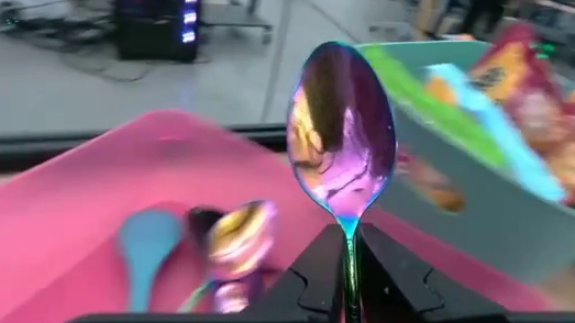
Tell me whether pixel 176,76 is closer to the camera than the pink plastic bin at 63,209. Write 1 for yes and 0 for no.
0
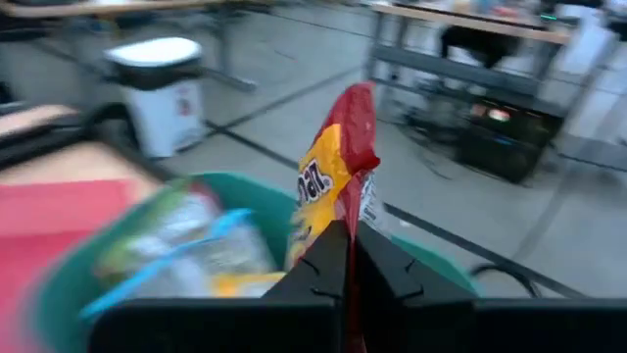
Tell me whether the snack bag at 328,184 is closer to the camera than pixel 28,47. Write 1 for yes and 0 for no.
1
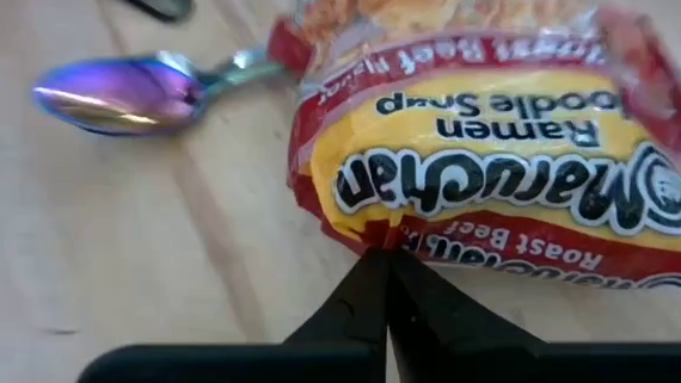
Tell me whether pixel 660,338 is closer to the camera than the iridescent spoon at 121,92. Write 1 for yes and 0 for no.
1
